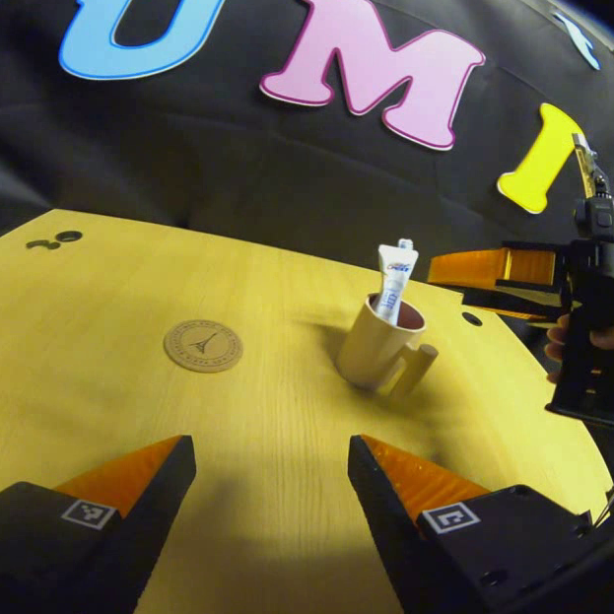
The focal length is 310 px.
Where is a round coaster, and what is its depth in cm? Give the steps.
Pixel: (201, 343)
Edges: (165, 346), (241, 346)
Size in the image = 241 - 165 = 76 px
Actual size ≈ 9.2 cm
Depth = focal length * actual size / size in the image = 310 * 9.2 / 76 = 37.5 cm
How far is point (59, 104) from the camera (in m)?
0.37
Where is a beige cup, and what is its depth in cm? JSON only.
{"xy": [380, 348], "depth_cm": 32.5}
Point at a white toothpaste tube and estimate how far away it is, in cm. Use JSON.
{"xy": [398, 257], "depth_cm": 32.1}
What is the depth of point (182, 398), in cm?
29.0
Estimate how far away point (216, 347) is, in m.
0.37
